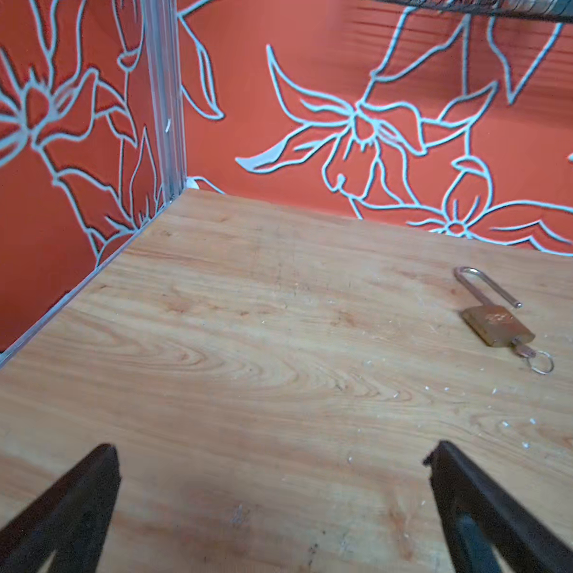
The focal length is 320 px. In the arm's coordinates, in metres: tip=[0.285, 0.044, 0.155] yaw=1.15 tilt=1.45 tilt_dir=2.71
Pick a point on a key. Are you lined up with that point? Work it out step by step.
Key: at (524, 352)
Going straight down, the gripper lands: below the image
Gap right in the image ≈ 0.276 m
Gap up in the image ≈ 0.182 m
Image right, in the arm's axes = (cos(yaw), sin(yaw)) = (cos(1.15), sin(1.15)) = (0.408, 0.913)
Image up, in the arm's axes = (-sin(yaw), cos(yaw)) = (-0.913, 0.408)
Move = gap right * image right + gap up * image up = 0.276 * (0.408, 0.913) + 0.182 * (-0.913, 0.408) = (-0.054, 0.326) m
New position = tip + move = (0.285, 0.044) + (-0.054, 0.326) = (0.231, 0.370) m
Distance to move = sqrt((-0.054)^2 + 0.326^2) = 0.330 m
Lined up (within 0.02 m)? 0.330 >= 0.02, so no
